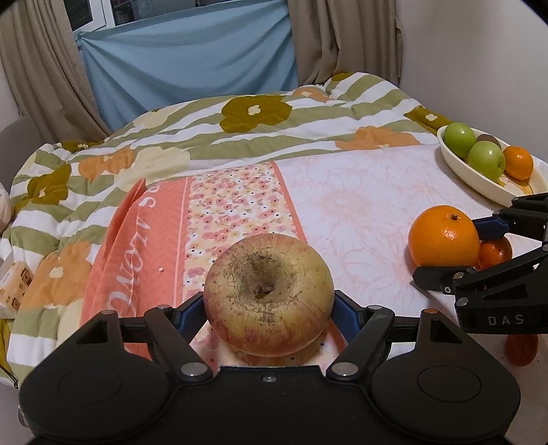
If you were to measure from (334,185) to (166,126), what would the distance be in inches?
36.27

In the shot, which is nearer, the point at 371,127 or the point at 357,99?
the point at 371,127

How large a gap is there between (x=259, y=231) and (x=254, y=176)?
0.304 feet

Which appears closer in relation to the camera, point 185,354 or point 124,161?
point 185,354

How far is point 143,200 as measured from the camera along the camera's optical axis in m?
0.267

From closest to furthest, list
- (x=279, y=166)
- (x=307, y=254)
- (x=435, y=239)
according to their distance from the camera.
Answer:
1. (x=307, y=254)
2. (x=435, y=239)
3. (x=279, y=166)

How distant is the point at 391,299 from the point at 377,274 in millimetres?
24

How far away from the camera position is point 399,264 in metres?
0.189

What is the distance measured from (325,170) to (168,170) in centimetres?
54.5

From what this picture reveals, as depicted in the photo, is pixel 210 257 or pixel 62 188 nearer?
pixel 210 257

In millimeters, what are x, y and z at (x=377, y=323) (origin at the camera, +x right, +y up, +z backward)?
(41, -33, -87)

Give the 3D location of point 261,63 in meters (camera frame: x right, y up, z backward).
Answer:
(-0.047, 0.983, -1.194)

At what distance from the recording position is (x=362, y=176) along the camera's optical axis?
275mm

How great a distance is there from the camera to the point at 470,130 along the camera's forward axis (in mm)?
255

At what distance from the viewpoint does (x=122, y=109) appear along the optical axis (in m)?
1.153

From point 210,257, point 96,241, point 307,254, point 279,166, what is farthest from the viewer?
point 96,241

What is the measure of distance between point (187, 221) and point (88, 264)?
0.435m

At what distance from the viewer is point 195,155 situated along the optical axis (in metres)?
0.698

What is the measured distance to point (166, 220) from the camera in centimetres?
25.3

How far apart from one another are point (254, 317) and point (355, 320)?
0.151 ft

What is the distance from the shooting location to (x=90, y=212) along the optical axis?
0.638 metres

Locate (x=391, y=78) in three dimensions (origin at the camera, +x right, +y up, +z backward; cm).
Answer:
(72.4, 94.4, -116.7)

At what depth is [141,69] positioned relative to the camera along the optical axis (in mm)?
1033
